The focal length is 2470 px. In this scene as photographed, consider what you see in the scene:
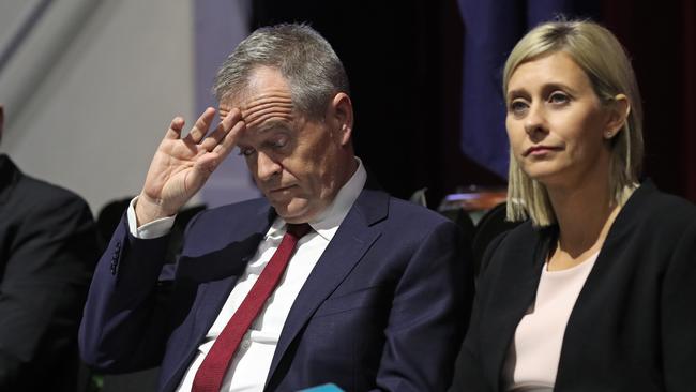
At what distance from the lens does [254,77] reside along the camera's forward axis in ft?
19.3

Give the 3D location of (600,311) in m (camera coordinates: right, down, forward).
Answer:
(0.48, 0.22, 4.75)

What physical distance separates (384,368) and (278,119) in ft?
2.45

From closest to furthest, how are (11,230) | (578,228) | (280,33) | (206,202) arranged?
(578,228), (280,33), (11,230), (206,202)

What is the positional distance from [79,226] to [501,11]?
1501mm

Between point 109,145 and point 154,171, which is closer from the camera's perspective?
point 154,171

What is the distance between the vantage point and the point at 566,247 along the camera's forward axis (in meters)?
5.16

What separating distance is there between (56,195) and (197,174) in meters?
1.58

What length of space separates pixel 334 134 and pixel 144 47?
4738 mm

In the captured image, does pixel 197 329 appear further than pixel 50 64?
No

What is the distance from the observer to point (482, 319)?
5.30m

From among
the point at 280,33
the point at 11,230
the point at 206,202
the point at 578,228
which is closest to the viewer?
the point at 578,228

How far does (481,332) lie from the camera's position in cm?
525

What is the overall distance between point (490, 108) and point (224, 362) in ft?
8.13

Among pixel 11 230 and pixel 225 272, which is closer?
pixel 225 272

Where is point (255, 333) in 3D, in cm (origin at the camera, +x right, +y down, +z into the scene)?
(-22, 32, 577)

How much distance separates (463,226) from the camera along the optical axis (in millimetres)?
6770

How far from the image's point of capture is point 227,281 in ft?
19.8

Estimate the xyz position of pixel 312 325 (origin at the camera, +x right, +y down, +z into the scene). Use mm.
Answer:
(-80, 289, 5535)

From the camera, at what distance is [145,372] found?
6730mm

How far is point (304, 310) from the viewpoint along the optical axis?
5.57 m

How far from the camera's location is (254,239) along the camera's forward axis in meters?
6.16

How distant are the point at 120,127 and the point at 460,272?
5292mm
